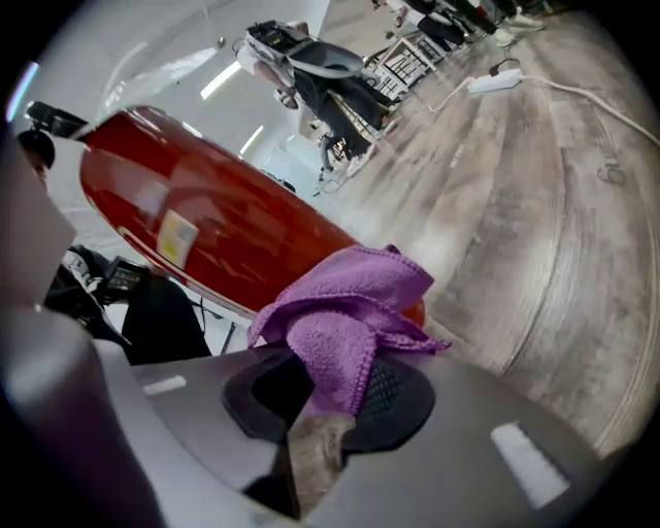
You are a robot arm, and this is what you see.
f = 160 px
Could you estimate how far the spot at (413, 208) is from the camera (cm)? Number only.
29
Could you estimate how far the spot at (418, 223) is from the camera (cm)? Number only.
26
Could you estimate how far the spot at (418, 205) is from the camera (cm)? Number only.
28
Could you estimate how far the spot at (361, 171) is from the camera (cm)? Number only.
89
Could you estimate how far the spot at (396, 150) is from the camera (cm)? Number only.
58
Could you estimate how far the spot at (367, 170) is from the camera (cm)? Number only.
77
